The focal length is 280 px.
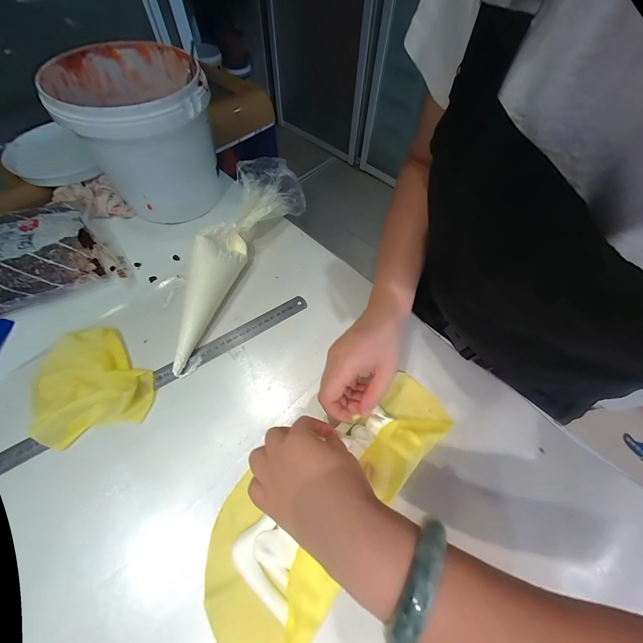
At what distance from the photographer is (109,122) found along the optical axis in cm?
34.2

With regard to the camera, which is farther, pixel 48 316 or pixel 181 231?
pixel 181 231

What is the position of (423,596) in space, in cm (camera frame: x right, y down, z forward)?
(5.1, 13.9, 14.1)

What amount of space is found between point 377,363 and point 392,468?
12.3 cm

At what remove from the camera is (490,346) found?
0.322m

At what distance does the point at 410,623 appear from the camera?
0.455 feet

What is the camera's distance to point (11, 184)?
495 mm

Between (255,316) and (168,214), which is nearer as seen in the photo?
(255,316)

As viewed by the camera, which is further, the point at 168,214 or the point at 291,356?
the point at 168,214

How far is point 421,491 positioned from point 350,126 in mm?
2400

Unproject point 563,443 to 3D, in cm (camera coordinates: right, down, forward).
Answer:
(29.6, 14.9, 34.3)

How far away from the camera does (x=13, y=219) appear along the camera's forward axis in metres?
0.429

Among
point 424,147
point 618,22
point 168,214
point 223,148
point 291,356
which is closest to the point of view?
point 618,22

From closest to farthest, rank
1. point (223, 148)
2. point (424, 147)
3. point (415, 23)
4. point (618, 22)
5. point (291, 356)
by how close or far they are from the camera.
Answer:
point (618, 22) → point (415, 23) → point (424, 147) → point (291, 356) → point (223, 148)

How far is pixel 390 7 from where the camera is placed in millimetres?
1391

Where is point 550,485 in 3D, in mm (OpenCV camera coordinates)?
(265, 190, 324)

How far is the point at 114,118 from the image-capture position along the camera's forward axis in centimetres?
34.0

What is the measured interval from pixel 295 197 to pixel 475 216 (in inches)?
13.52

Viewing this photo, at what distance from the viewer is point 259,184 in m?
0.484

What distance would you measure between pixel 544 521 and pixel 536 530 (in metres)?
0.015

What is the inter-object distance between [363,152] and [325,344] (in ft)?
7.073

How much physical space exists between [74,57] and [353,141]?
6.813ft

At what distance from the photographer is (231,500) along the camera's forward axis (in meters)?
0.303
